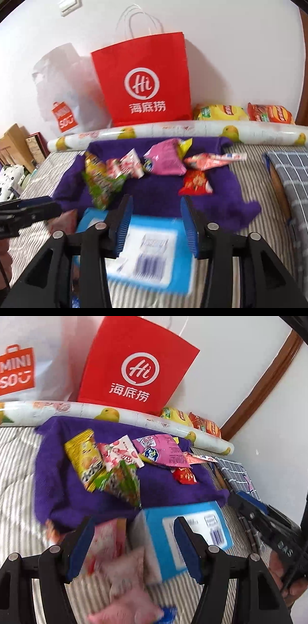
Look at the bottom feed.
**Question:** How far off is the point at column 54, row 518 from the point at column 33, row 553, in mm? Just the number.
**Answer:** 62

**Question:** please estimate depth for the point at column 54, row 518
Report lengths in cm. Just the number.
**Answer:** 12.8

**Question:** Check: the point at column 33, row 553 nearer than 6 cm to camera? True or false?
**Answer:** False.

